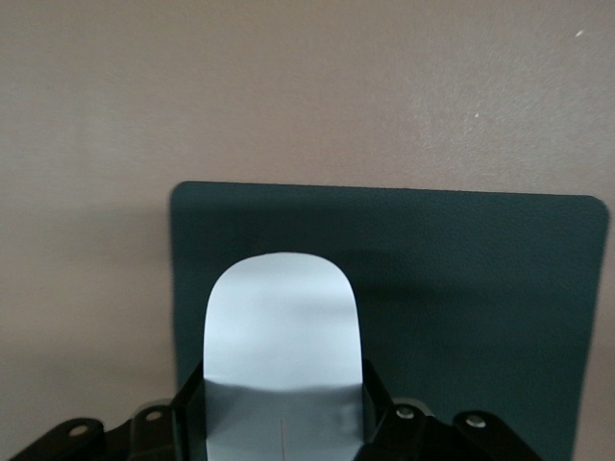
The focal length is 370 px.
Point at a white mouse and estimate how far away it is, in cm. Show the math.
Pixel: (281, 317)
Endpoints: (203, 361), (361, 354)
Size in pixels = √((361 - 203)² + (361 - 354)²) = 158 px
Real size ≈ 5.9 cm
Depth = focal length · real size / size in pixels = 370 · 5.9 / 158 = 13.8 cm
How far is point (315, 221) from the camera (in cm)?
18.2
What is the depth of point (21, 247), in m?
0.208
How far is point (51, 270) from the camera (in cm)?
20.8
